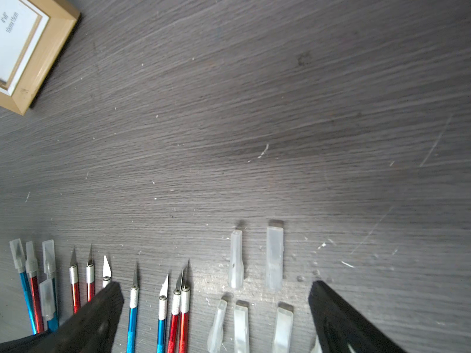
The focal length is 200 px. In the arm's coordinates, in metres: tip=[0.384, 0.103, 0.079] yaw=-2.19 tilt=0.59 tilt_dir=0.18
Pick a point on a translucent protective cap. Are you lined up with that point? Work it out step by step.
Translucent protective cap: pixel (236, 262)
Spot straight below the gripper: (258, 242)
Offset right in the picture: about -0.016 m
Offset up in the picture: about -0.017 m
Picture right, in the arm's axes = (cos(yaw), sin(yaw)) = (cos(-2.19), sin(-2.19)) = (-0.580, -0.814)
Picture up, in the arm's axes = (-sin(yaw), cos(yaw)) = (0.814, -0.580)
Move = offset right * picture right + offset up * picture up = -0.016 * (-0.580, -0.814) + (-0.017) * (0.814, -0.580) = (-0.005, 0.023) m
New position = tip + move = (0.384, 0.103) + (-0.005, 0.023) = (0.379, 0.126) m
Distance to move = sqrt((-0.005)^2 + 0.023^2) = 0.024 m
Lined up (within 0.02 m)? 0.024 >= 0.02, so no
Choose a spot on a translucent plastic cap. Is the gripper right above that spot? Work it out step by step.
Translucent plastic cap: pixel (46, 286)
Spot straight below the gripper: (258, 242)
Offset right in the picture: about -0.295 m
Offset up in the picture: about -0.103 m
Picture right, in the arm's axes = (cos(yaw), sin(yaw)) = (cos(-2.19), sin(-2.19)) = (-0.580, -0.814)
Picture up, in the arm's axes = (-sin(yaw), cos(yaw)) = (0.814, -0.580)
Move = offset right * picture right + offset up * picture up = -0.295 * (-0.580, -0.814) + (-0.103) * (0.814, -0.580) = (0.087, 0.300) m
New position = tip + move = (0.384, 0.103) + (0.087, 0.300) = (0.471, 0.403) m
Distance to move = sqrt(0.087^2 + 0.300^2) = 0.312 m
Lined up (within 0.02 m)? 0.312 >= 0.02, so no
